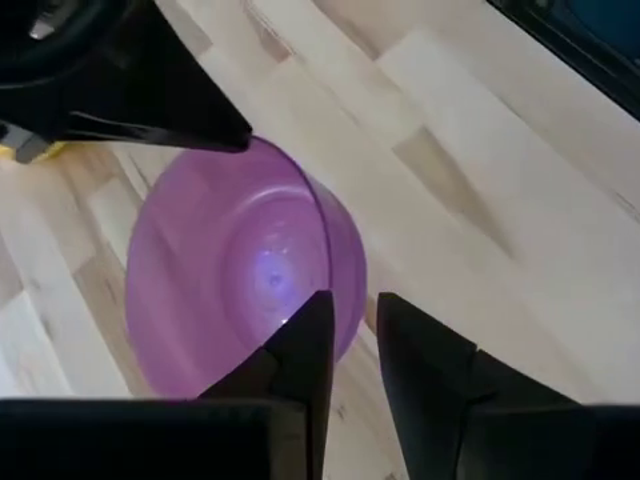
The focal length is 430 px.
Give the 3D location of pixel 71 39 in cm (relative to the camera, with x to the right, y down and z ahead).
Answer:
(-6.9, -5.6, 11.9)

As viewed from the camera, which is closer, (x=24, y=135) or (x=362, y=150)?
(x=24, y=135)

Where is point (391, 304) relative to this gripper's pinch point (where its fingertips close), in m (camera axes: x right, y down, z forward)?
(0.006, -0.006, -0.013)

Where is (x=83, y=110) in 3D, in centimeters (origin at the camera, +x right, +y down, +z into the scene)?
(-6.9, -3.8, 12.6)

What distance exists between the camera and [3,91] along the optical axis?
0.112 m

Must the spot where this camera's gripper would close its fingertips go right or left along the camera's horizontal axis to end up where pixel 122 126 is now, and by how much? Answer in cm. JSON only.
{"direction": "left", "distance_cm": 8.1}

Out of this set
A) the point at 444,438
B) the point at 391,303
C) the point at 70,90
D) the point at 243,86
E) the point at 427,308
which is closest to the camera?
the point at 444,438

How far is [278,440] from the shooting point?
0.037 m

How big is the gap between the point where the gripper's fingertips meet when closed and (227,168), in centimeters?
11.2

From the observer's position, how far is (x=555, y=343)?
0.269 m

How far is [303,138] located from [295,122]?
17mm

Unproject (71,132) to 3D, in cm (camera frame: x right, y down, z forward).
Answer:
(-8.6, -3.7, 14.8)

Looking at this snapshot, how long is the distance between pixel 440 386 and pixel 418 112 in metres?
0.295

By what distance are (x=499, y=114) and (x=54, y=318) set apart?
39.2 centimetres

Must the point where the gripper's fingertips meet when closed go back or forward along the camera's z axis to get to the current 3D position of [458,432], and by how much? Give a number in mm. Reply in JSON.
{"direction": "back", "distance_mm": 49}

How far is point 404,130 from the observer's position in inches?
12.93

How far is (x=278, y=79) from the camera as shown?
36.7cm

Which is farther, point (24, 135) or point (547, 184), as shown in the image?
point (547, 184)

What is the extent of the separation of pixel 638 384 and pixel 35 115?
32.2 cm

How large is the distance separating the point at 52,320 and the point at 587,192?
1.389ft

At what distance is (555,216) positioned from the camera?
28.7cm

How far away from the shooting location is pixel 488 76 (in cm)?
32.3

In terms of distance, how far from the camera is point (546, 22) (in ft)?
1.048

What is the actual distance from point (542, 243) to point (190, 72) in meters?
0.242

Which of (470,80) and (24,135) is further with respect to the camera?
(470,80)

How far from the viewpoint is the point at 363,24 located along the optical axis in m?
0.360

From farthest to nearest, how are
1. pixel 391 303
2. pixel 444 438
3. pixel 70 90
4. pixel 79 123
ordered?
pixel 79 123 → pixel 70 90 → pixel 391 303 → pixel 444 438
